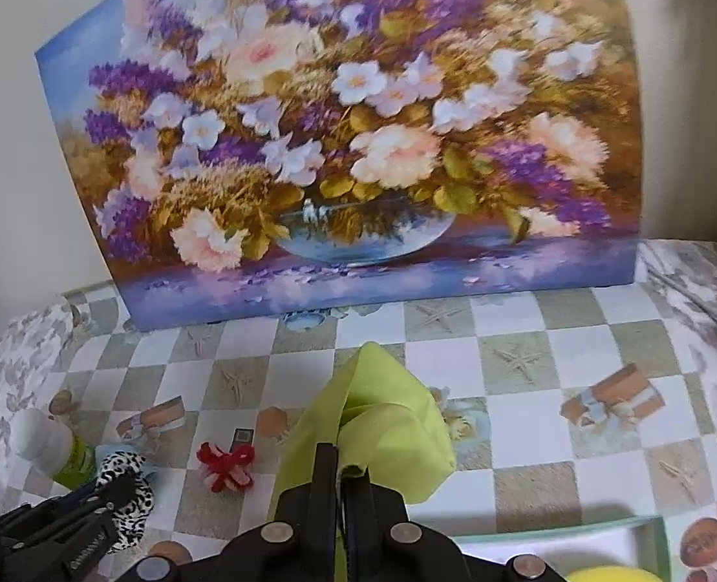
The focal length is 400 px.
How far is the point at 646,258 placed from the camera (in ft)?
1.220

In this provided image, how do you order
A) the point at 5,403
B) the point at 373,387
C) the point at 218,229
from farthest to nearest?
the point at 5,403, the point at 218,229, the point at 373,387

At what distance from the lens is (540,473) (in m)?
0.249

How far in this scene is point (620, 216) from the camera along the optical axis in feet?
1.047

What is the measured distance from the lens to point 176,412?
0.356 meters

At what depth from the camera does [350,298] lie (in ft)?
1.311

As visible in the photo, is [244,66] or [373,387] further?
[244,66]

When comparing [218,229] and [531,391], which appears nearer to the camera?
[531,391]

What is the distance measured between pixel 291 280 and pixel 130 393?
22.8 centimetres

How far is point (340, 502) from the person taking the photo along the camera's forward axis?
93mm

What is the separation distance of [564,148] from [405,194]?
0.496 feet

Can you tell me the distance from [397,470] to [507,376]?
216 mm

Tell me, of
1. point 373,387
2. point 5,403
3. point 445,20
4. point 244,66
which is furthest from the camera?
point 5,403

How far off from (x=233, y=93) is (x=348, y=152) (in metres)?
0.117

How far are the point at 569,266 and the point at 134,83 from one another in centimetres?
45.7

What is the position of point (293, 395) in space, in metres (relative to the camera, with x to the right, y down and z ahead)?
(-0.058, 0.093, 0.343)

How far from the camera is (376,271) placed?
382 mm

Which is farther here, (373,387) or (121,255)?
(121,255)

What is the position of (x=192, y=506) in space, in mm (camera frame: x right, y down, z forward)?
(-141, 181, 280)

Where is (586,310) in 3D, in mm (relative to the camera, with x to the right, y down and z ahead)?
(220, 12, 339)

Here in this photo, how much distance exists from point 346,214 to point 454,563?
322 mm

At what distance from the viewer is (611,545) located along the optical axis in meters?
0.193

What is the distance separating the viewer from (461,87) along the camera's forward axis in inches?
11.48
